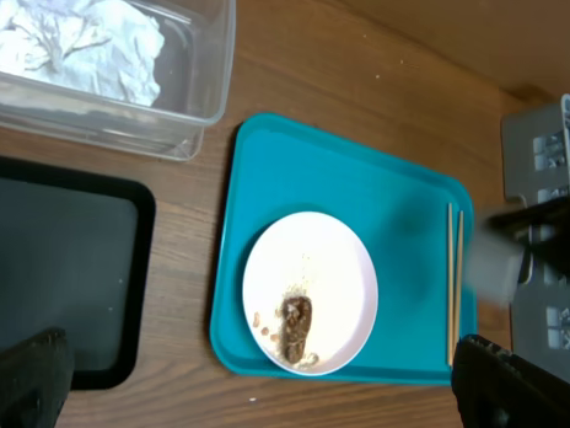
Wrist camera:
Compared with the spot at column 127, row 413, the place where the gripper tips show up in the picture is higher.
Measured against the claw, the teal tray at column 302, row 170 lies right.
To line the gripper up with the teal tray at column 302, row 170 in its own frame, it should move 49 mm right and 112 mm down.
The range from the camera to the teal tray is 517 mm.
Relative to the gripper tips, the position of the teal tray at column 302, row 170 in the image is higher.
